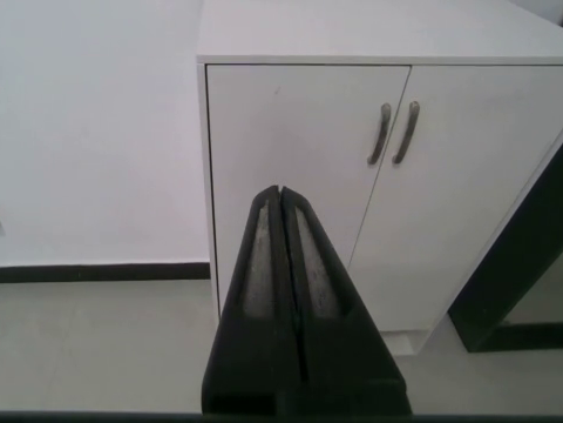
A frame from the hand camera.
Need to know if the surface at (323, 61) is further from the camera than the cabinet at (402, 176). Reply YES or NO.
NO
